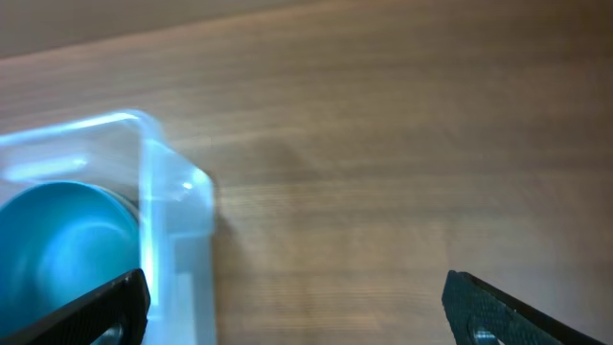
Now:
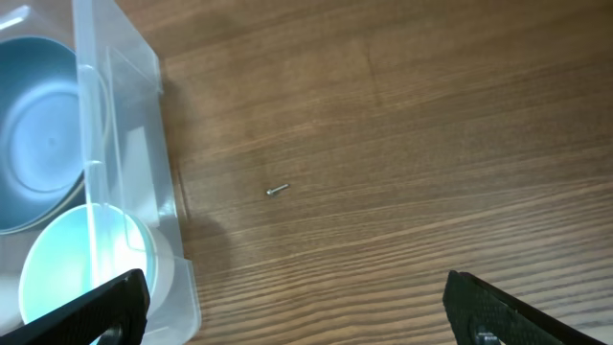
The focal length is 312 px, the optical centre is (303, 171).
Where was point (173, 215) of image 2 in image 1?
out of view
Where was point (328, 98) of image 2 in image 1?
[397, 289]
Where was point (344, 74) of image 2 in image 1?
[419, 263]
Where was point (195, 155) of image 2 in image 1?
[243, 319]
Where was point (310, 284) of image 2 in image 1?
out of view
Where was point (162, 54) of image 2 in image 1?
[216, 178]
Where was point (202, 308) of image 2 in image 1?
out of view
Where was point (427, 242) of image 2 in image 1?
out of view
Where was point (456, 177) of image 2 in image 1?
out of view
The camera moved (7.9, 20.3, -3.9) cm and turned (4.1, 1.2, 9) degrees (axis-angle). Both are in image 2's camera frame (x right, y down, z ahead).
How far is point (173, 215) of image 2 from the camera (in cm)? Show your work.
In image 1: out of view, so can't triangulate
Depth by eye ≈ 33.3 cm
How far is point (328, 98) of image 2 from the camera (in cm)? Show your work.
In image 1: (397, 289)
Lens distortion: small
Without the rotation = (397, 289) rotated by (-4.1, -1.2, -9) degrees = (412, 298)
Shift in y = 298 − 98 = 200 px
Pixels from centre = 298 − 171 = 127 px
Depth = (focal length × move down − pixels from centre × move ahead) / shift = (312 × 20.3 − 127 × (-3.9)) / 200 = (6333.6 − (-495.3)) / 200 = 6828.9 / 200 = 34.1 cm
